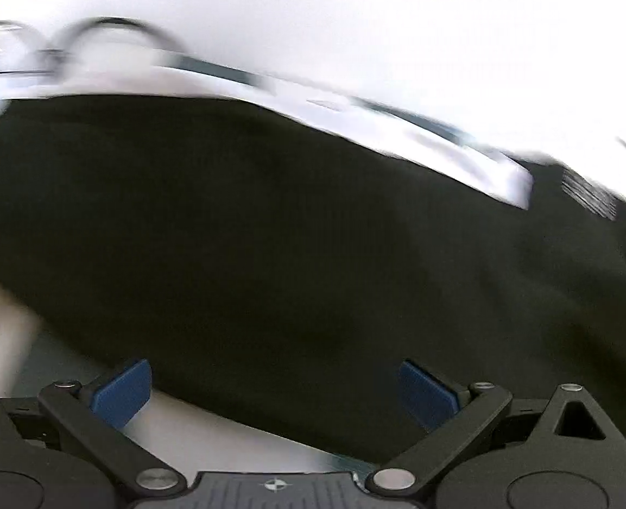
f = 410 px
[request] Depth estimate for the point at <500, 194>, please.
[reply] 12.2in
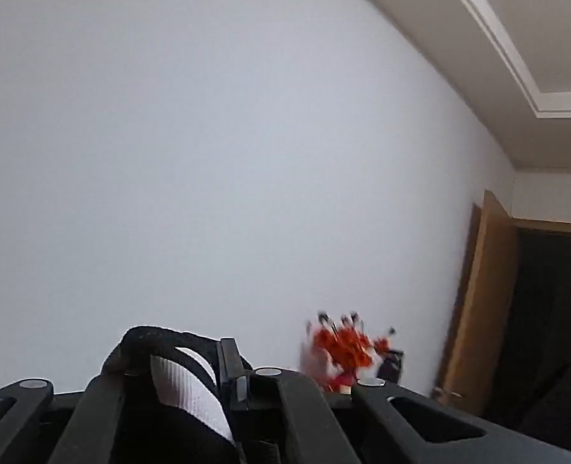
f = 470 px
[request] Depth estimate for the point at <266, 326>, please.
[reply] 58.6in
